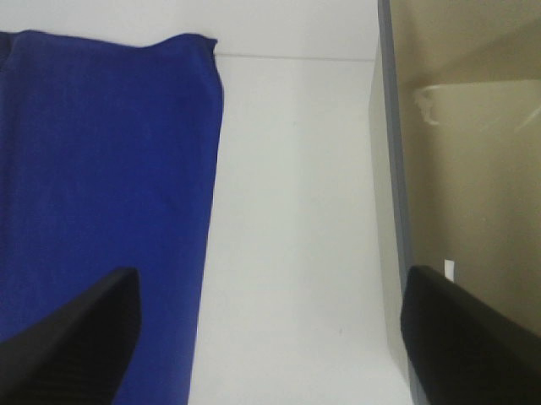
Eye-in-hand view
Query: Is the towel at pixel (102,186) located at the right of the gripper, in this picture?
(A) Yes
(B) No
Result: (B) No
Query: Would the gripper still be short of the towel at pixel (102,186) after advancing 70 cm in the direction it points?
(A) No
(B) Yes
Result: (A) No
